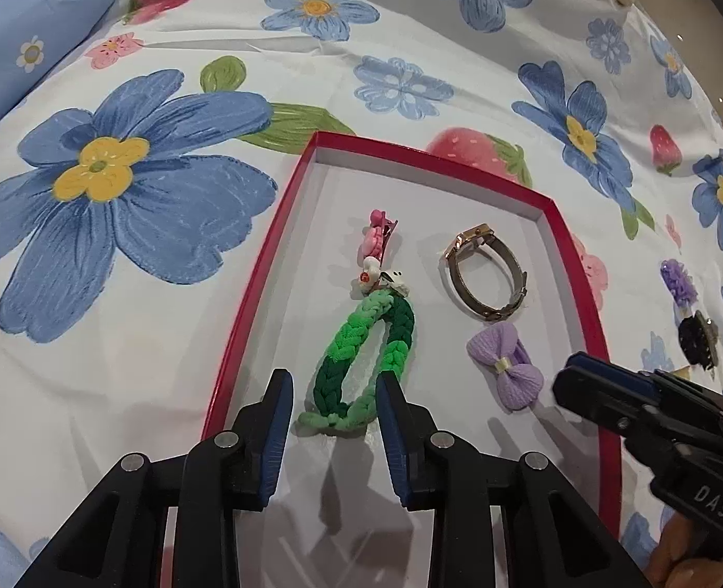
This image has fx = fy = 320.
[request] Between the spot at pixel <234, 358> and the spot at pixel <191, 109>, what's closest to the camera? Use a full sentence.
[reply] The nearer to the camera, of the spot at pixel <234, 358> and the spot at pixel <191, 109>, is the spot at pixel <234, 358>.
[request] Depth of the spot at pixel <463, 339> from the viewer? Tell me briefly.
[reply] The spot at pixel <463, 339> sits 17.6 centimetres from the camera.
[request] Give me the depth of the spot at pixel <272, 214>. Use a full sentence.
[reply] The z-distance from the camera to the spot at pixel <272, 214> is 18.9 centimetres.
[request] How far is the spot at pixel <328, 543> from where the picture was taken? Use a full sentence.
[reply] Relative to the camera, the spot at pixel <328, 543> sits at a depth of 10.5 centimetres.
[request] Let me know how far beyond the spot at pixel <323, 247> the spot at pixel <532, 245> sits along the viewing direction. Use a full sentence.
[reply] From the viewpoint, the spot at pixel <532, 245> is farther than the spot at pixel <323, 247> by approximately 5.3 centimetres.
